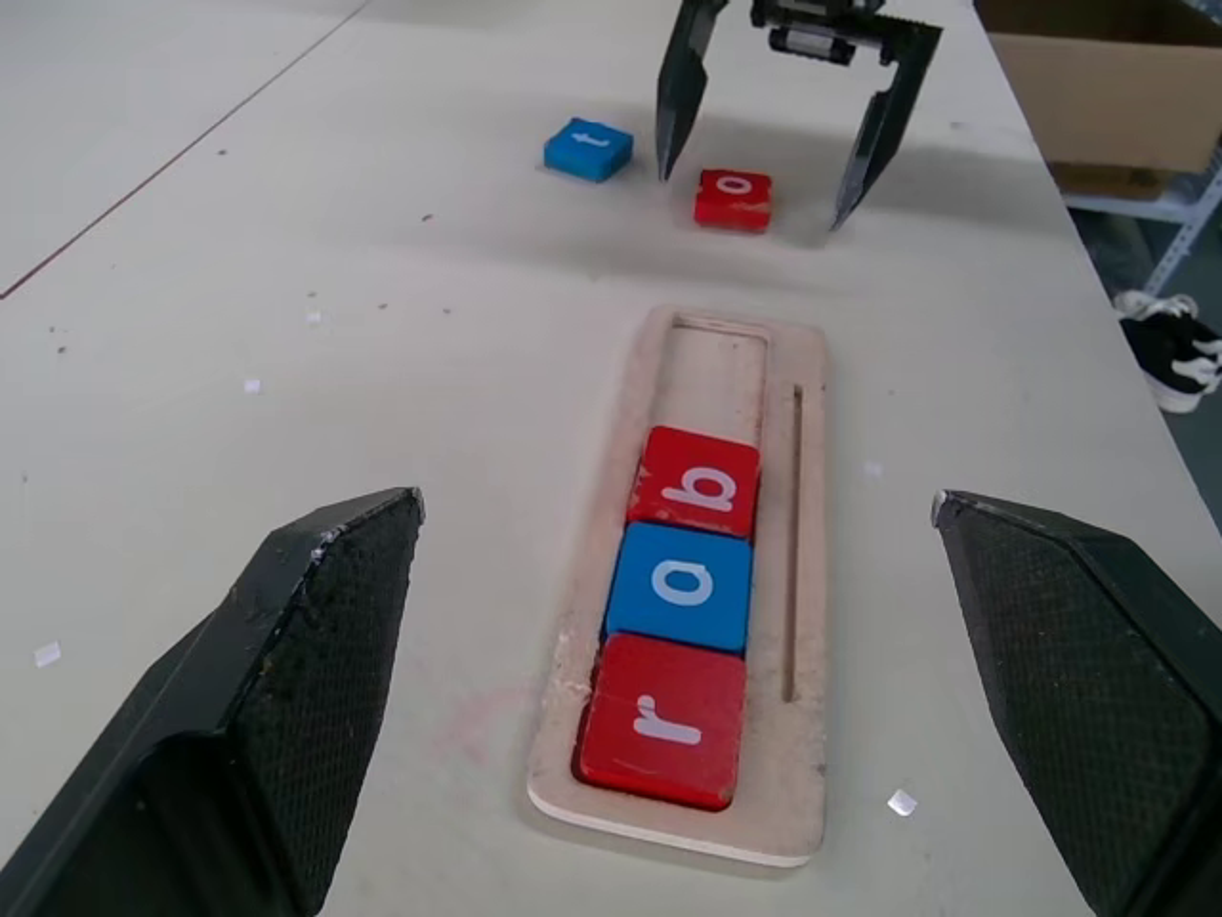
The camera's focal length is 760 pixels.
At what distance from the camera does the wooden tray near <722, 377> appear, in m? roughly 0.235 m
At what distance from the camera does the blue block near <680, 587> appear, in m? roughly 0.176 m
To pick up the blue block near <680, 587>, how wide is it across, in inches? roughly 1.2 in
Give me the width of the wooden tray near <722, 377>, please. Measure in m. roughly 0.060 m
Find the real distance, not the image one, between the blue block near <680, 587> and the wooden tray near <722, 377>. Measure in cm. roughly 8.3 cm
